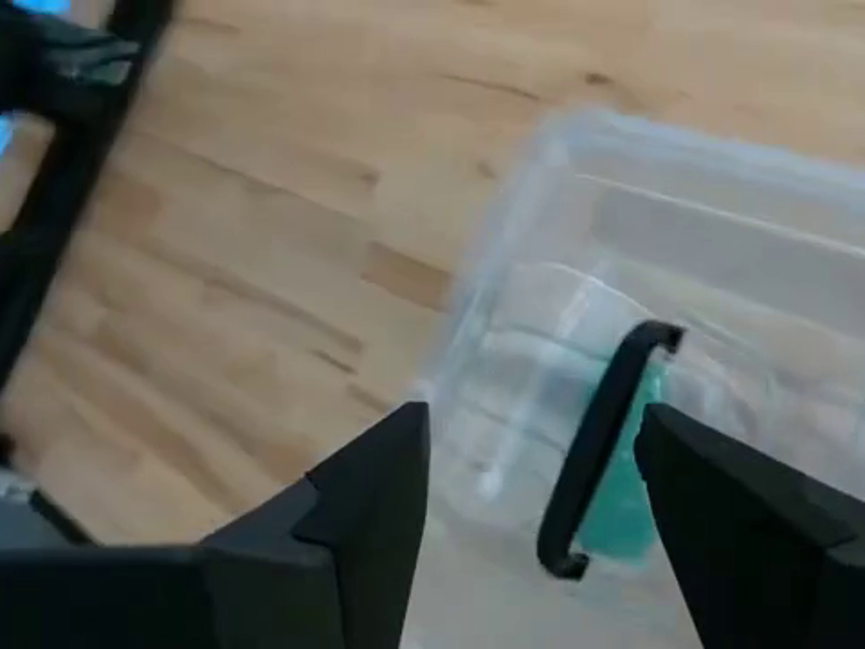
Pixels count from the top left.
Is the gripper to the left of the black handle at (599,449) in the image? Reply YES or NO. -> YES.
Teleop check: in the wrist view, should I jog up or down to line up with the black handle at (599,449), and how far, in cm? Positive means up. -> -4.9
How far should I advance the hand so its fingertips are level with the black handle at (599,449), in cm? -> 6.9
